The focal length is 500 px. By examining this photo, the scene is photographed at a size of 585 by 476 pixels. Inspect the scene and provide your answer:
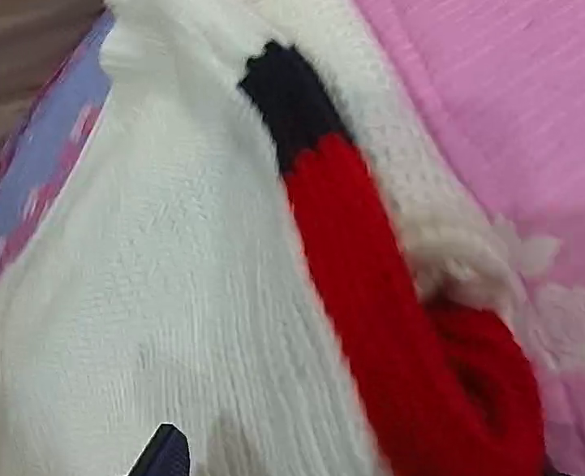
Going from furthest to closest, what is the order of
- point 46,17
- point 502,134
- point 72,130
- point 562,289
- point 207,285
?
point 46,17 → point 72,130 → point 207,285 → point 502,134 → point 562,289

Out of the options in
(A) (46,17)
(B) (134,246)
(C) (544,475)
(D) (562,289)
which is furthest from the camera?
(A) (46,17)

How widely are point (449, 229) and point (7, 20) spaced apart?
1.890 feet

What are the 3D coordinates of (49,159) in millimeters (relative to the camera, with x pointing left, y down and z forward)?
(225, -78, 424)

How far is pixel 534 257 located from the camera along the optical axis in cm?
11.7

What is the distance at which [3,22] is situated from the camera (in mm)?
469

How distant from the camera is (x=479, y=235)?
107 mm

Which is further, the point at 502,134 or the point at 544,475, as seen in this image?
the point at 502,134

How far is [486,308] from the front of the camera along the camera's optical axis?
102 mm

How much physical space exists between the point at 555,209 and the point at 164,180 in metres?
0.159

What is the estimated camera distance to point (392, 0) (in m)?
0.189

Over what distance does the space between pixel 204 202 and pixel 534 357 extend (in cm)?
13.1

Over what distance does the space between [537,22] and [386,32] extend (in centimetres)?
6.2

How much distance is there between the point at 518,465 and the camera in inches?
3.04

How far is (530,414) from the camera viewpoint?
85 mm

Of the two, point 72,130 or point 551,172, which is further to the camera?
point 72,130

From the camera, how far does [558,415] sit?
0.098 metres

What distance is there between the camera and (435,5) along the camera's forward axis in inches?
6.74

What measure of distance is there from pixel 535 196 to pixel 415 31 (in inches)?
3.40

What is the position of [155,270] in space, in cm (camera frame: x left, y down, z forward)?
(5.8, 1.3, 20.6)

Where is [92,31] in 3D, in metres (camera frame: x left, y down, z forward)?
(0.240, -0.251, 0.528)

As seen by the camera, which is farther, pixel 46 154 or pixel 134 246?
pixel 46 154

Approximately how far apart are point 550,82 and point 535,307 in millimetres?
68
